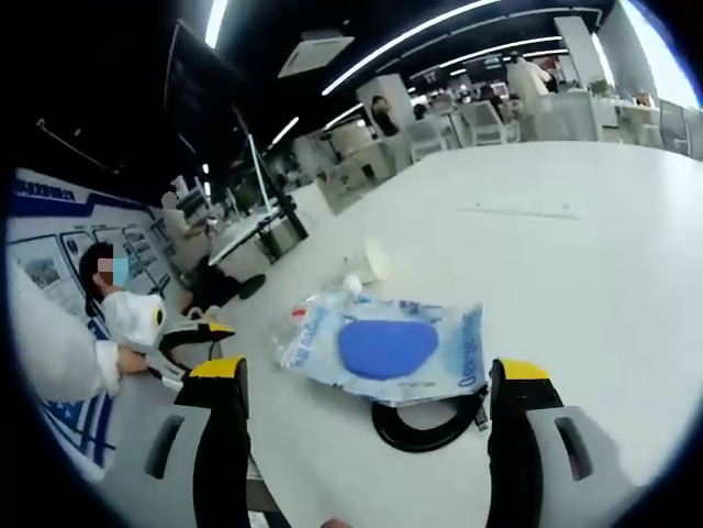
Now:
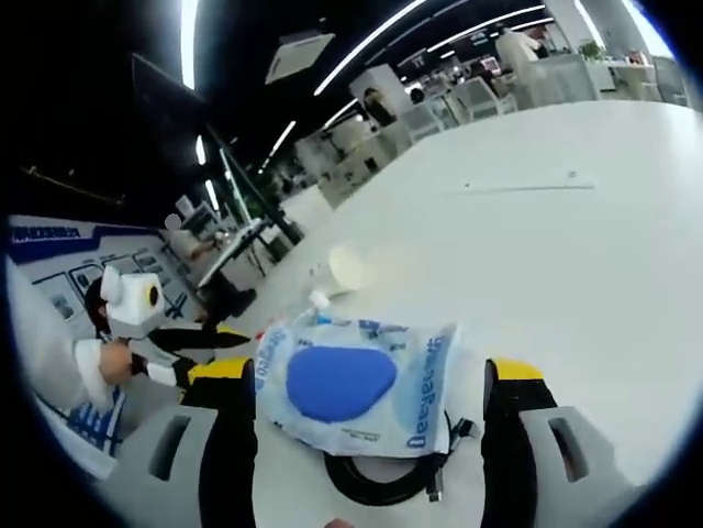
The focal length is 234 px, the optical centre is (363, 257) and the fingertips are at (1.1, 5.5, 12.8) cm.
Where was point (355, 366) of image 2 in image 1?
[402, 334]
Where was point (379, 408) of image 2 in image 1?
[429, 365]
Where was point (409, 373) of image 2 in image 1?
[449, 339]
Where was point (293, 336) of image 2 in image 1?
[337, 311]
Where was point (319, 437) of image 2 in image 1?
[379, 391]
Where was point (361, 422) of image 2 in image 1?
[416, 376]
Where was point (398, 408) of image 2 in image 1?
[445, 364]
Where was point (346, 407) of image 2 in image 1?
[400, 366]
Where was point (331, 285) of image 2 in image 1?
[363, 273]
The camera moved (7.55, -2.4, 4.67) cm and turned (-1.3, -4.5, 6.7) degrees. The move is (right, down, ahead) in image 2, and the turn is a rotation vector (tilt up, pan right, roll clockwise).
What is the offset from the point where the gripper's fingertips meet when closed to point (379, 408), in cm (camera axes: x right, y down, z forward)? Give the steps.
Same point in image 1: (429, 365)
Lens distortion: too large to triangulate
Depth by eye ≈ 14.3 cm
Right of the camera ≈ 1.2 cm
Down from the camera ≈ 11.0 cm
Offset = (right, down, depth) - fingertips = (1.2, 11.0, 14.3) - (1.1, 5.5, 12.8) = (0.1, 5.5, 1.5) cm
Between the fingers? no
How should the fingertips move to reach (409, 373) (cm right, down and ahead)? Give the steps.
Same point in image 1: (449, 339)
Lens distortion: too large to triangulate
Depth by eye ≈ 15.8 cm
Right of the camera ≈ 3.4 cm
Down from the camera ≈ 8.8 cm
Offset = (right, down, depth) - fingertips = (3.4, 8.8, 15.8) - (1.1, 5.5, 12.8) = (2.3, 3.3, 3.0) cm
Between the fingers? no
